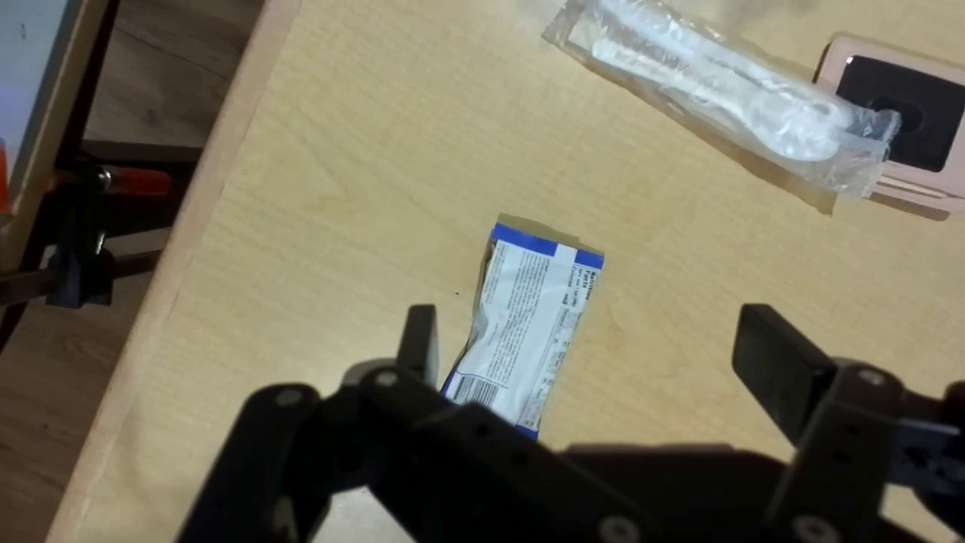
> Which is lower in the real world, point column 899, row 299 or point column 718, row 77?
point column 899, row 299
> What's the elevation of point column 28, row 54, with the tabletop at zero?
2.7 centimetres
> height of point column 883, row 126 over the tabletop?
3.3 centimetres
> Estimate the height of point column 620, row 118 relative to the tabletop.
0.0 centimetres
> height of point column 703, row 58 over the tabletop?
1.9 centimetres
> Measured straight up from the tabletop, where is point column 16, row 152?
2.5 centimetres
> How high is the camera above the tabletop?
35.0 centimetres
